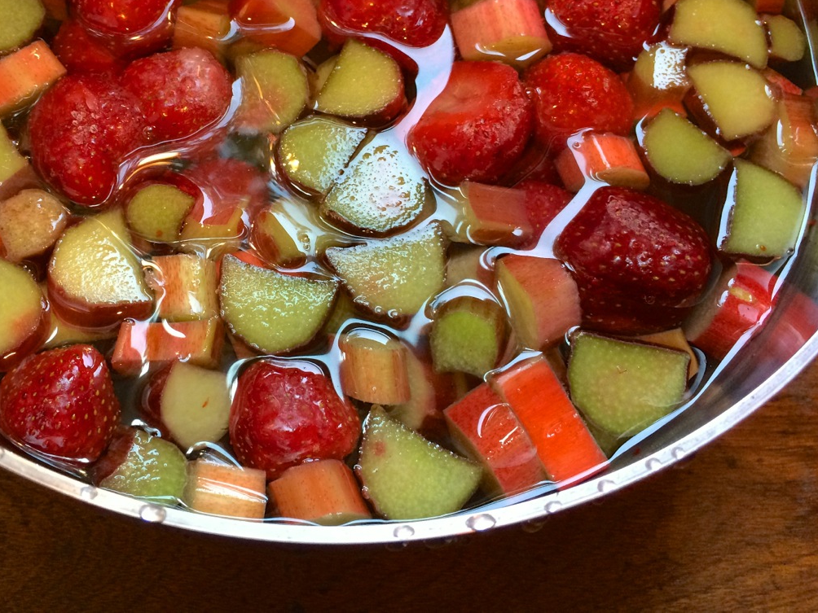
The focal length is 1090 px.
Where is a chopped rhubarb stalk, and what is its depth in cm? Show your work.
Pixel: (550, 420)
Edges: (514, 366), (587, 475)
Size in the image = √((587 − 514)² + (475 − 366)²) = 131 px
Actual size ≈ 2.9 cm
Depth = focal length × actual size ÷ size in the image = 1090 × 2.9 ÷ 131 = 24.1 cm
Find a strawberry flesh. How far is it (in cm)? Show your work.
Pixel: (289, 417)
Edges: (230, 409), (359, 426)
Size in the image = √((359 − 230)² + (426 − 409)²) = 130 px
Actual size ≈ 2.8 cm
Depth = focal length × actual size ÷ size in the image = 1090 × 2.8 ÷ 130 = 23.5 cm
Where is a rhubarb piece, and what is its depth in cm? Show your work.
Pixel: (624, 383)
Edges: (566, 374), (684, 390)
Size in the image = √((684 − 566)² + (390 − 374)²) = 119 px
Actual size ≈ 2.6 cm
Depth = focal length × actual size ÷ size in the image = 1090 × 2.6 ÷ 119 = 23.8 cm
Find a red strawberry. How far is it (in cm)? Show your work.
Pixel: (635, 260)
Edges: (577, 215), (692, 304)
Size in the image = √((692 − 577)² + (304 − 215)²) = 145 px
Actual size ≈ 3.3 cm
Depth = focal length × actual size ÷ size in the image = 1090 × 3.3 ÷ 145 = 24.8 cm
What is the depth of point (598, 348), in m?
0.24
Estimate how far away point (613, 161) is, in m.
0.25
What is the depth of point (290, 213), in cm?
26.0
